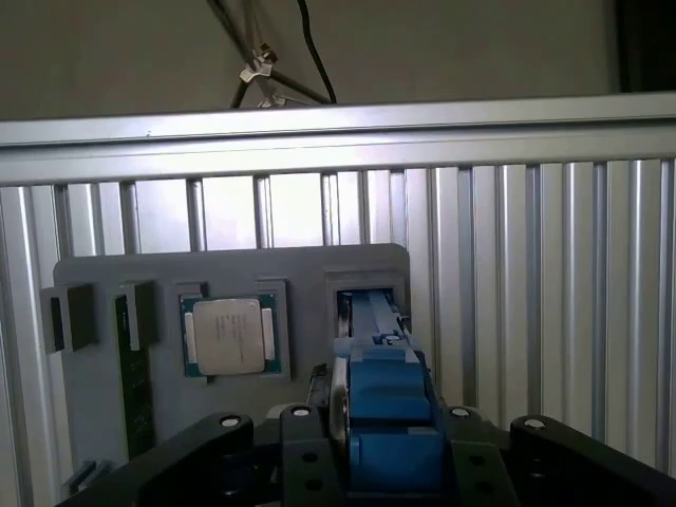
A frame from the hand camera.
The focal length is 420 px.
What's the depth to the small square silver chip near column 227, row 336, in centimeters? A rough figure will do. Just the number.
23
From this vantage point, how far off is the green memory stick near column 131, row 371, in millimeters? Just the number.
222
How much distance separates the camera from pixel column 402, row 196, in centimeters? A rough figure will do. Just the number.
25
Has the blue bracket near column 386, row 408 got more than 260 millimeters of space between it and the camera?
No.
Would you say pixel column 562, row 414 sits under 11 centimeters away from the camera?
No.
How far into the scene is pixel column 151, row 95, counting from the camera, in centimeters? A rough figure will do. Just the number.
104
